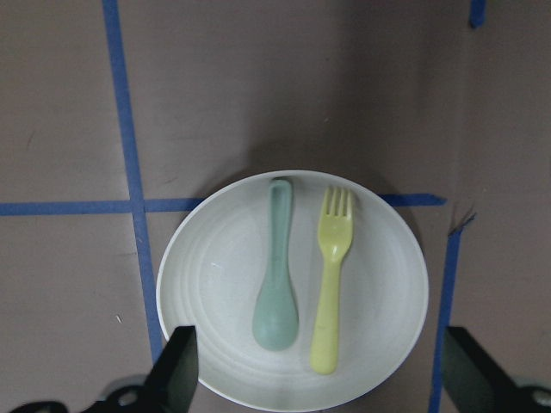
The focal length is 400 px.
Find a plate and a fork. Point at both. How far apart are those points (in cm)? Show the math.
Plate: at (213, 264), depth ≈ 31.7 cm
Fork: at (336, 227), depth ≈ 29.7 cm
Offset across the image ≈ 9.9 cm
Depth offset = 31.7 - 29.7 = 2.0 cm
Total distance = √(offset across the image² + depth offset²) = √(9.9² + 2.0²) = 10.1 cm
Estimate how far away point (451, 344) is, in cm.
13.0
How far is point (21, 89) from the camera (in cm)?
27.6
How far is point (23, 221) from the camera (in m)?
0.305
